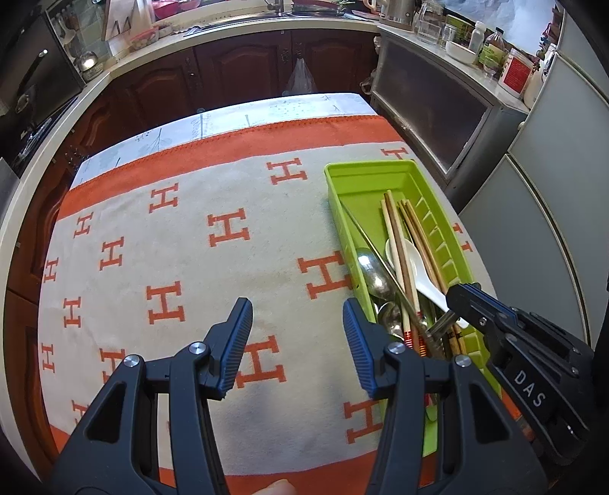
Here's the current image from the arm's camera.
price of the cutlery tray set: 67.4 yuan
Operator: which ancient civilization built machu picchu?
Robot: the inca
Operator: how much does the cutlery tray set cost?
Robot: 67.4 yuan
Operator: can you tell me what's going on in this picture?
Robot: a gripper is held over a kitchen table covered with a patterned cloth, with a green tray of chopsticks and spoons on the right side.
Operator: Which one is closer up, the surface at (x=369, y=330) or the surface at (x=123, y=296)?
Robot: the surface at (x=369, y=330)
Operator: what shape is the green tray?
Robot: it's a long rectangle.
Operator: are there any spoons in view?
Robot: yes, there are
